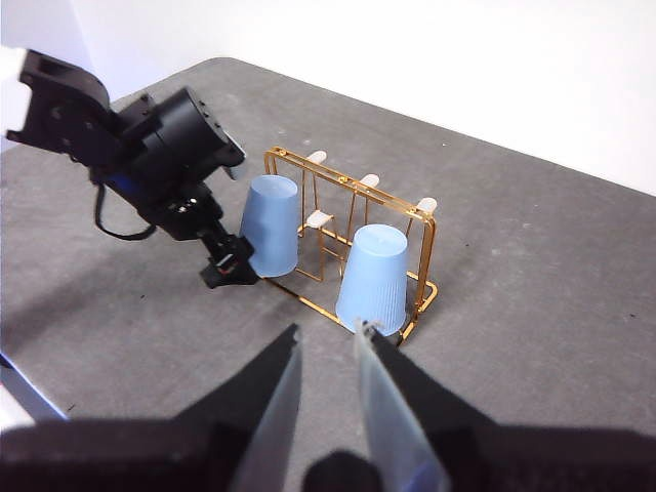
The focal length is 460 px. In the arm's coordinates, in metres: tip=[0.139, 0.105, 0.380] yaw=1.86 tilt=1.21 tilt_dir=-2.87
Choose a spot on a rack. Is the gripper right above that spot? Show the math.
Rack: at (347, 185)
Going straight down, the gripper lands at: (330, 460)
Error right in the image ≈ 0.020 m
Error up in the image ≈ 0.345 m
Image right, in the arm's axes = (cos(yaw), sin(yaw)) = (cos(1.86), sin(1.86)) = (-0.285, 0.958)
Image up, in the arm's axes = (-sin(yaw), cos(yaw)) = (-0.958, -0.285)
Move = error right * image right + error up * image up = 0.020 * (-0.285, 0.958) + 0.345 * (-0.958, -0.285) = (-0.336, -0.079) m
Target = tip + move = (0.139, 0.105) + (-0.336, -0.079) = (-0.197, 0.026) m
Distance to move = sqrt((-0.336)^2 + (-0.079)^2) = 0.345 m
Lined up (within 0.02 m)? 0.345 >= 0.02, so no
